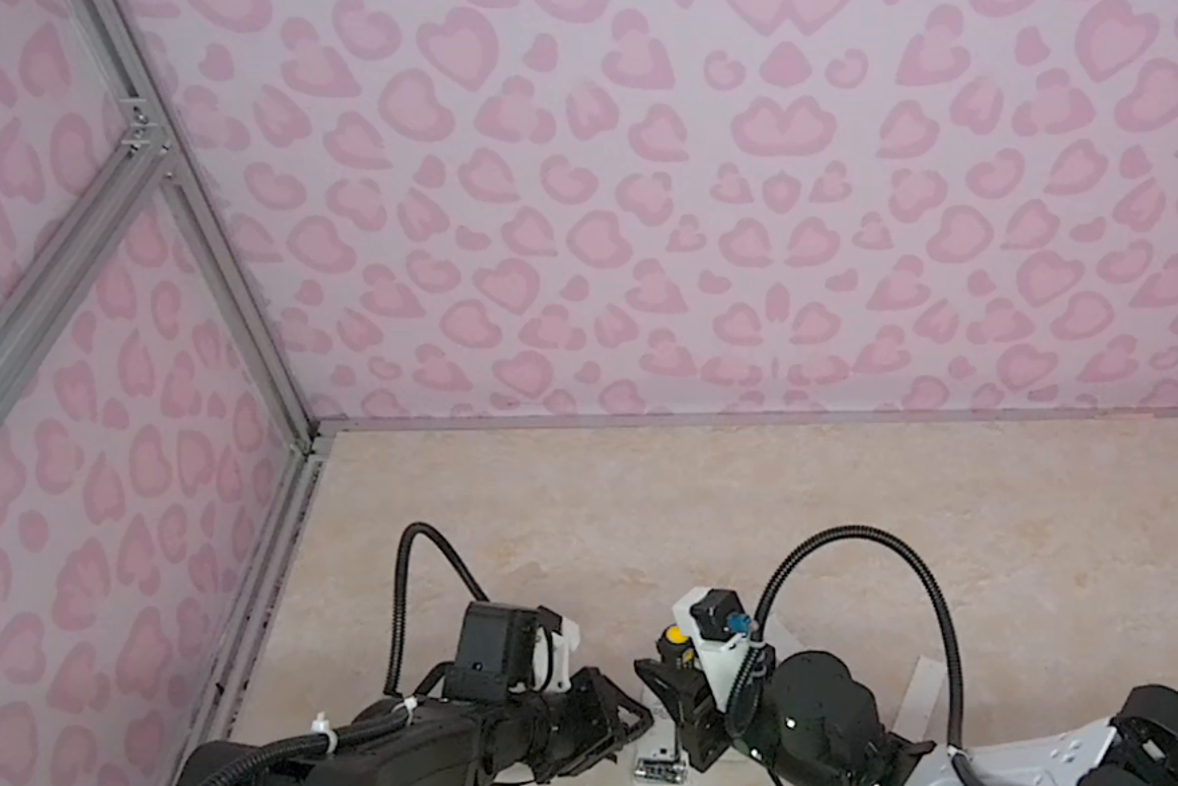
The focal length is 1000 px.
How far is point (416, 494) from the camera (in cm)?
117.2
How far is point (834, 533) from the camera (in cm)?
73.5
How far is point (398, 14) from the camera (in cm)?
89.4
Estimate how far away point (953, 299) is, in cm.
113.3
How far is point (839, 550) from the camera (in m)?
0.736
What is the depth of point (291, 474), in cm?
123.1
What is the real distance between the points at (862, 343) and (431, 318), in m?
0.500
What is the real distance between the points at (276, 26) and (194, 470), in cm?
45.0
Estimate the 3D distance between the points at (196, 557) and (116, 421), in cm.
18.3
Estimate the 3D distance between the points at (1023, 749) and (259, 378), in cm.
96.5
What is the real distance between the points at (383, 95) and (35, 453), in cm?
43.9
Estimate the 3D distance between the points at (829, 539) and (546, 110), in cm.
53.1
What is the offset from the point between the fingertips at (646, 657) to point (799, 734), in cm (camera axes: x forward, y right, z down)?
-16.0, 12.0, 3.0
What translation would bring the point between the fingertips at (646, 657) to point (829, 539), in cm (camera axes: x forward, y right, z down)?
-12.2, 14.4, -10.5
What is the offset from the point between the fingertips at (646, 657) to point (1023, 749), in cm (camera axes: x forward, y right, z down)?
-24.4, 25.1, 1.9
